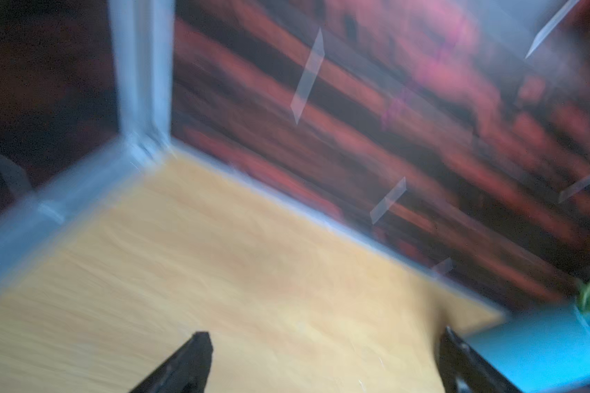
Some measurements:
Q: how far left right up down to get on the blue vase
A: 27.9 centimetres to the right; 18.5 centimetres down
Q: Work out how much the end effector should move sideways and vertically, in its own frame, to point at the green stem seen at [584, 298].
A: 32.5 centimetres to the right; 13.3 centimetres down
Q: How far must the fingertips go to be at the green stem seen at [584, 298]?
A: 38.0 centimetres
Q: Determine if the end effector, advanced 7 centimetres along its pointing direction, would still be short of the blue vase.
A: yes
